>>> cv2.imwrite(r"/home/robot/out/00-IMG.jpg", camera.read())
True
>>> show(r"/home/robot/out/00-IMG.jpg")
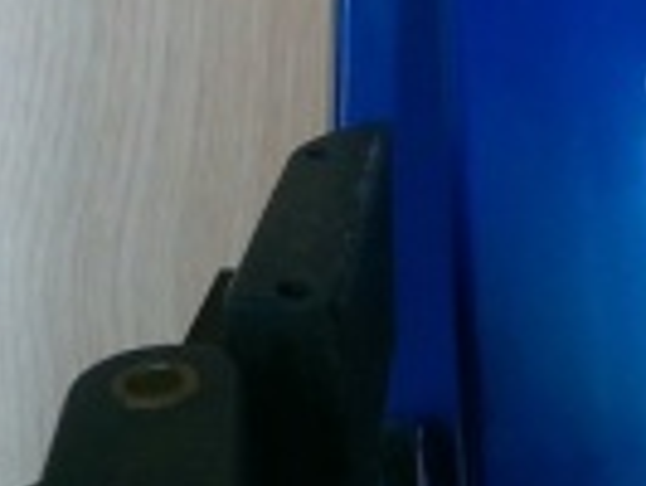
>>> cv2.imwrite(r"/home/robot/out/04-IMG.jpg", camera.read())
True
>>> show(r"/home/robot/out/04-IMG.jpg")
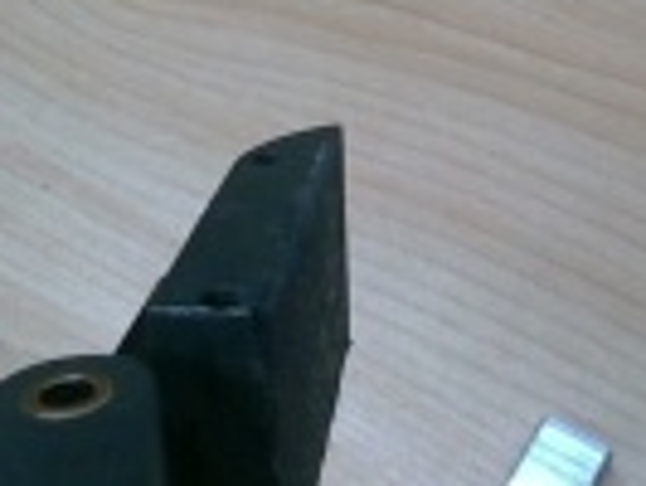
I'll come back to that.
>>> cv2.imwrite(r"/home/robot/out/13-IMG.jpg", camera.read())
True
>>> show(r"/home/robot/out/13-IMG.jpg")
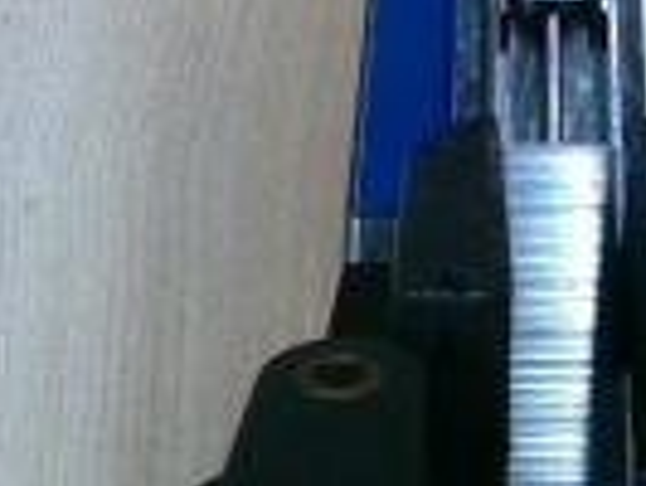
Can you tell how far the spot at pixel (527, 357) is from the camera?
It's about 0.093m away.

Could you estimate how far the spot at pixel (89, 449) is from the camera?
Somewhere near 0.157m.

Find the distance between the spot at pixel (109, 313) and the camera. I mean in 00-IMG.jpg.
0.142m from the camera.

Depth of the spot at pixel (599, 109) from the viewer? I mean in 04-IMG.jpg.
Somewhere near 0.214m.

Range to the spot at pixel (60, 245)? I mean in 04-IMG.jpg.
I'd say 0.226m.

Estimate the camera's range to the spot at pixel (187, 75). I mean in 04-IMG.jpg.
I'd say 0.243m.

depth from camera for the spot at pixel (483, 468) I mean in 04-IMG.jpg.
About 0.181m.

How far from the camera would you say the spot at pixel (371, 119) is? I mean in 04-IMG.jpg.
0.225m, roughly.

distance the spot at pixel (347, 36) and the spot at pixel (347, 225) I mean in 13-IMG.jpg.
I get 0.034m.

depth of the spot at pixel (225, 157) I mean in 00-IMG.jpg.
It's roughly 0.141m from the lens.

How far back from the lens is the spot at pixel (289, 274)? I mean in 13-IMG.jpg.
It's 0.155m away.

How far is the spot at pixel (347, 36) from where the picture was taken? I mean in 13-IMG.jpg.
About 0.160m.

